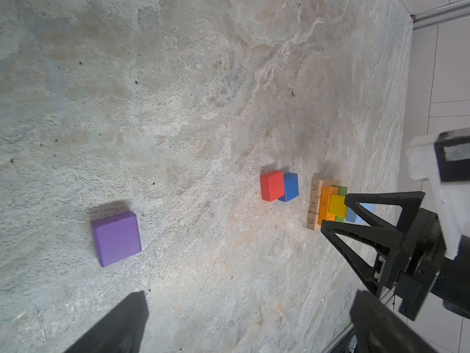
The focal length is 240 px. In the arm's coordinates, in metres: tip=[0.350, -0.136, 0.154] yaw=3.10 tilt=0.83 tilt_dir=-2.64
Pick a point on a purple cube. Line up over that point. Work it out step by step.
Purple cube: pixel (116, 231)
Where the gripper would land: (134, 227)
Error right in the picture ≈ -0.013 m
Error up in the picture ≈ 0.000 m
Picture right, in the arm's axes = (cos(yaw), sin(yaw)) = (cos(3.10), sin(3.10)) = (-0.999, 0.042)
Picture up, in the arm's axes = (-sin(yaw), cos(yaw)) = (-0.042, -0.999)
Move = error right × picture right + error up × picture up = -0.013 × (-0.999, 0.042) + 0.000 × (-0.042, -0.999) = (0.013, -0.001) m
New position = tip + move = (0.350, -0.136) + (0.013, -0.001) = (0.363, -0.137) m
Length of the move = √(0.013² + (-0.001)²) = 0.013 m
Lined up to begin with (within 0.02 m)? 0.013 < 0.02, so yes
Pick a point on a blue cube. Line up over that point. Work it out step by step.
Blue cube: pixel (288, 177)
Where the gripper would land: (134, 227)
Error right in the picture ≈ 0.193 m
Error up in the picture ≈ 0.021 m
Picture right, in the arm's axes = (cos(yaw), sin(yaw)) = (cos(3.10), sin(3.10)) = (-0.999, 0.042)
Picture up, in the arm's axes = (-sin(yaw), cos(yaw)) = (-0.042, -0.999)
Move = error right × picture right + error up × picture up = 0.193 × (-0.999, 0.042) + 0.021 × (-0.042, -0.999) = (-0.194, -0.013) m
New position = tip + move = (0.350, -0.136) + (-0.194, -0.013) = (0.156, -0.149) m
Length of the move = √((-0.194)² + (-0.013)²) = 0.194 m
Lined up to begin with (within 0.02 m)? 0.194 ≥ 0.02, so no
